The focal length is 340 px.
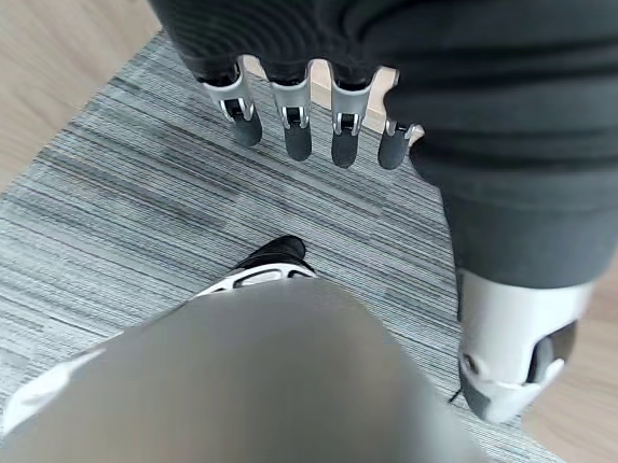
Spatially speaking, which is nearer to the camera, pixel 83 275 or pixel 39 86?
pixel 39 86

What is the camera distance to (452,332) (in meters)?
0.641

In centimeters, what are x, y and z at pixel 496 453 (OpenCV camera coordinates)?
(37.1, 44.1, 64.7)

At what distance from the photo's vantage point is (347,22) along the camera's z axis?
6.1cm

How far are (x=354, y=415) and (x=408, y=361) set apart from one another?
0.051 meters

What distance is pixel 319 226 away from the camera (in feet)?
2.029

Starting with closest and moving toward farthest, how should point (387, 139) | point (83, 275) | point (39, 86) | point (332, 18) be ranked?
point (332, 18) → point (387, 139) → point (39, 86) → point (83, 275)

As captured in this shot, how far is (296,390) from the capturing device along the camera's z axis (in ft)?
0.388

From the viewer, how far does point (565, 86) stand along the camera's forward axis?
1.73 inches

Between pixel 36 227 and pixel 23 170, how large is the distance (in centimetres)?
9.2

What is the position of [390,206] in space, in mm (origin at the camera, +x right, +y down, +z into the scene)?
(155, -48, 637)

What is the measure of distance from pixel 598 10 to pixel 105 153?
0.658m

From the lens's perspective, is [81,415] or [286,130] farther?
[286,130]

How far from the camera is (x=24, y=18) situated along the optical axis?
1.288ft

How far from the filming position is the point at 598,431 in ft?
1.591

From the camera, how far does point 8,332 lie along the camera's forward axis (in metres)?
0.547

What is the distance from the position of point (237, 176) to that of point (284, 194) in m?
0.086

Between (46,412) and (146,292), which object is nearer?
(46,412)

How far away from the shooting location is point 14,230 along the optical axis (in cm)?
55.0

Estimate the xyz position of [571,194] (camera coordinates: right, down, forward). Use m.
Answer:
(0.039, -0.006, 0.050)

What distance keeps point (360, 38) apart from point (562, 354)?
79 millimetres

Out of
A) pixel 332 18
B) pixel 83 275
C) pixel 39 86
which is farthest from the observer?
pixel 83 275

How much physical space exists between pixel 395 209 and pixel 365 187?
7.1 centimetres
